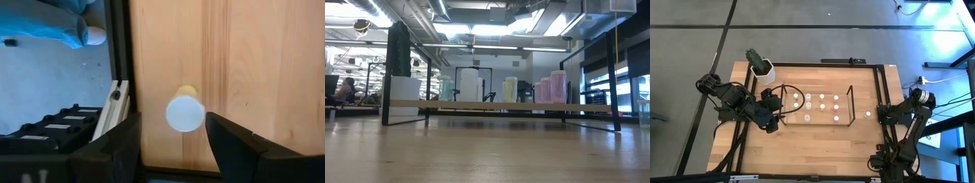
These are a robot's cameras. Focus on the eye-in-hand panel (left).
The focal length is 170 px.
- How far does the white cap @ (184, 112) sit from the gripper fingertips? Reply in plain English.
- Distance from the claw tips to the white cap @ (184, 112) is estimated at 0.6 cm.
